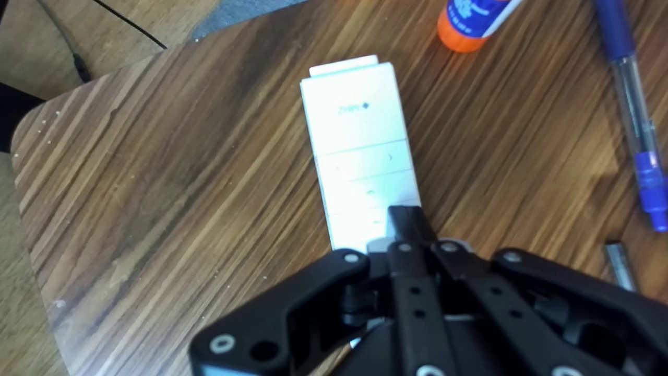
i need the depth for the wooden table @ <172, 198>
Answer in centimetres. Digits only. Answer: 19
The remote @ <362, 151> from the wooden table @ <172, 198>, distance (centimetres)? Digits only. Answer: 10
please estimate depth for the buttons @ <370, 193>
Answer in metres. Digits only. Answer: 0.18
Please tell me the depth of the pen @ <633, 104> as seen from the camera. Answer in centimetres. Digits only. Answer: 19
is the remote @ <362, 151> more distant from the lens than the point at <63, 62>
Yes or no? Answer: no
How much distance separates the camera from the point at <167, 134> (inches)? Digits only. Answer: 8
